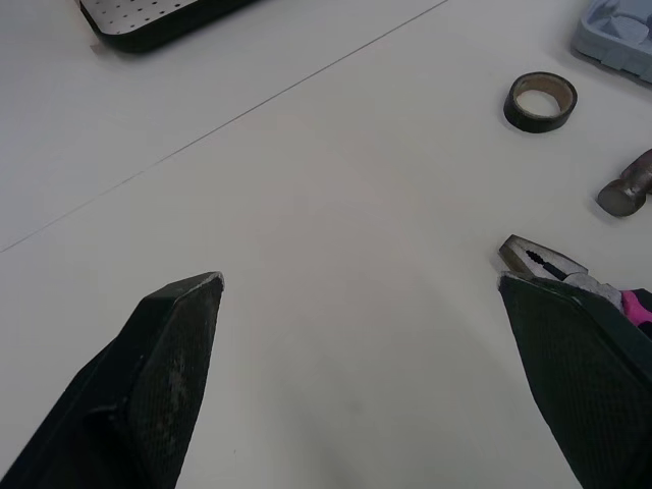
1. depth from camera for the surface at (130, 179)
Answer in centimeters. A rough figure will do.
About 27 centimeters.
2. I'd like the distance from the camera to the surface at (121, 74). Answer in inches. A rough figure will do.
Maybe 12 inches.
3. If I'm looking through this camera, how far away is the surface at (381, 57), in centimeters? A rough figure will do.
Somewhere near 29 centimeters.
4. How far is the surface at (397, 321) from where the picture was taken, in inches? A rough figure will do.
Around 8 inches.
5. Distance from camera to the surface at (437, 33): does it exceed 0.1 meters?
Yes
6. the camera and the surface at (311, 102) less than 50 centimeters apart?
Yes
